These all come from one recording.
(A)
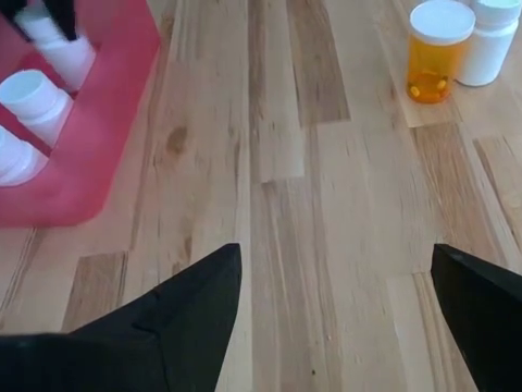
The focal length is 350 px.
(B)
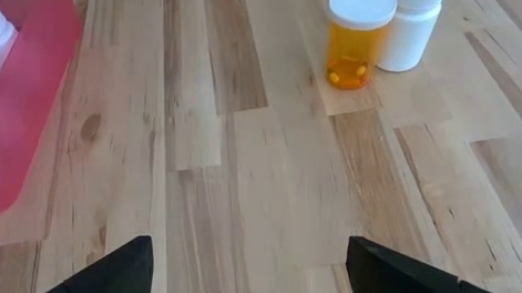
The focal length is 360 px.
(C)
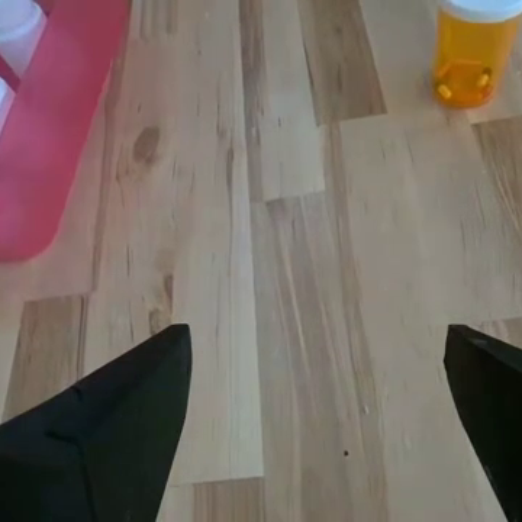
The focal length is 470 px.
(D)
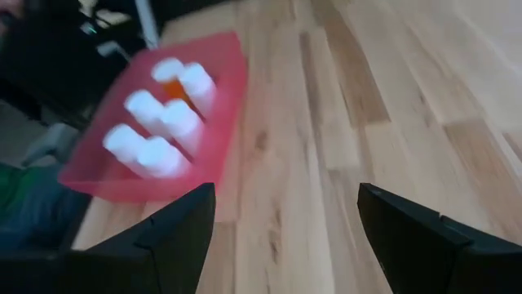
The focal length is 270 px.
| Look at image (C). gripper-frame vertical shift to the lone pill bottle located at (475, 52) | Up 2.9 inches |
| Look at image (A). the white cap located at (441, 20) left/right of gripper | Right |
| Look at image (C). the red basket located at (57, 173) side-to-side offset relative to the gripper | Left 5.7 inches |
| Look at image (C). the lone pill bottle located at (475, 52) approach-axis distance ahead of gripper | 6.7 inches |
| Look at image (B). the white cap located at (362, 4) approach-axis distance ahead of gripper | 7.1 inches |
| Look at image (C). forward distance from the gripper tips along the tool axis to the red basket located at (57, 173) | 7.4 inches |
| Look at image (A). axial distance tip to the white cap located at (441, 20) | 7.2 inches |
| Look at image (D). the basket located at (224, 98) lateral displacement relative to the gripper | Left 2.5 inches |
